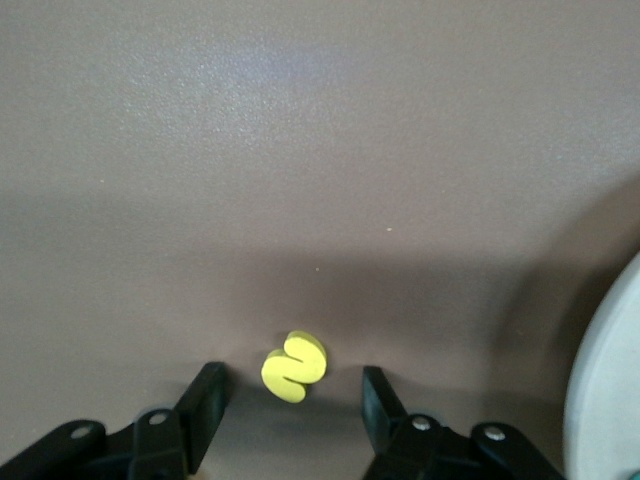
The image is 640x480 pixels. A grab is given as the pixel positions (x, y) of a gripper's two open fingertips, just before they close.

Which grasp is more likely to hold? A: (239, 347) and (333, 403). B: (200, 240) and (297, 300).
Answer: A

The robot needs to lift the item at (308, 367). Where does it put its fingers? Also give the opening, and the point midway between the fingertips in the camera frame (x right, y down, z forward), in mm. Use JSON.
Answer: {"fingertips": [[250, 330], [338, 394]], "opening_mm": 42, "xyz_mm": [-11, 47, 149]}

